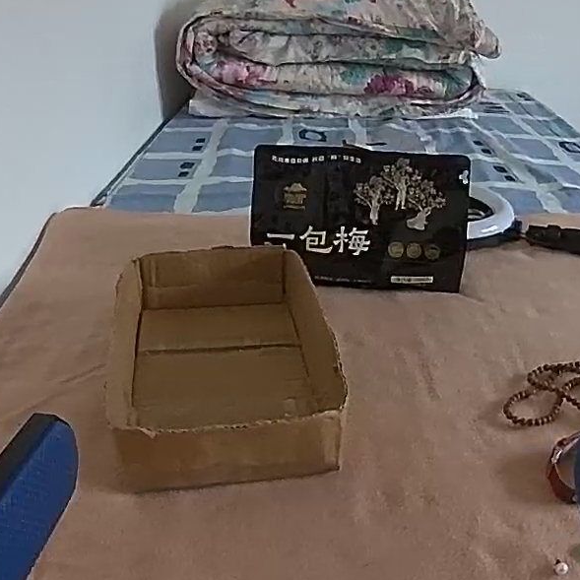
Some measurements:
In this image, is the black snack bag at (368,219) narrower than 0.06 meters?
No

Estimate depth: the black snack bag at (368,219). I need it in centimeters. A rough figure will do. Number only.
65

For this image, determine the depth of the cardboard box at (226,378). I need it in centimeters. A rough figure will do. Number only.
52

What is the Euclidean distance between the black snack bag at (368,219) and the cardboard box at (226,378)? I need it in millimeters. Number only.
241

